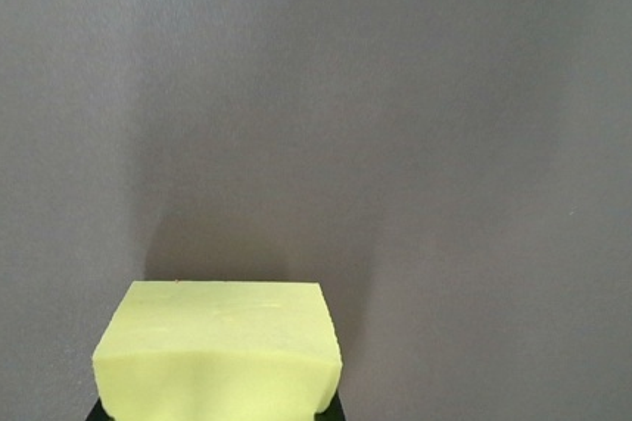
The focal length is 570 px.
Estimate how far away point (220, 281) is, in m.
0.189
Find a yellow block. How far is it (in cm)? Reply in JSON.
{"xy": [218, 371], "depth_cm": 13.9}
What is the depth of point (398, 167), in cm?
19.8
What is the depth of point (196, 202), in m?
0.198
